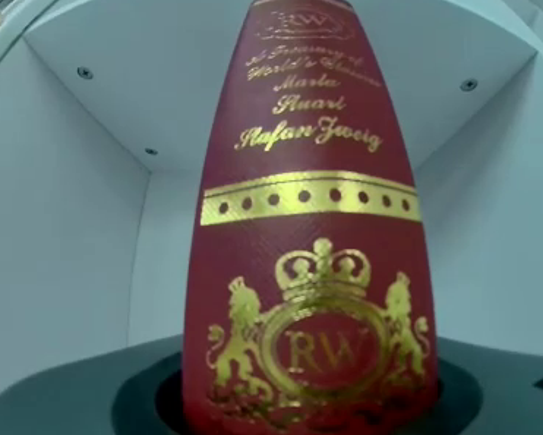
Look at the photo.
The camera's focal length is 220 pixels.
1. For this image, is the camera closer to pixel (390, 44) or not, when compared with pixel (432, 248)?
yes
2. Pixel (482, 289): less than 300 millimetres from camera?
yes
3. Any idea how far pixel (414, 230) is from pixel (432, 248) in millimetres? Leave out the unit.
225
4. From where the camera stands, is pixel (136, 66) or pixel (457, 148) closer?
pixel (136, 66)
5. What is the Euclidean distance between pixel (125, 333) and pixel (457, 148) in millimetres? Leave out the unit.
436
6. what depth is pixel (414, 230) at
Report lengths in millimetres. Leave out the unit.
60
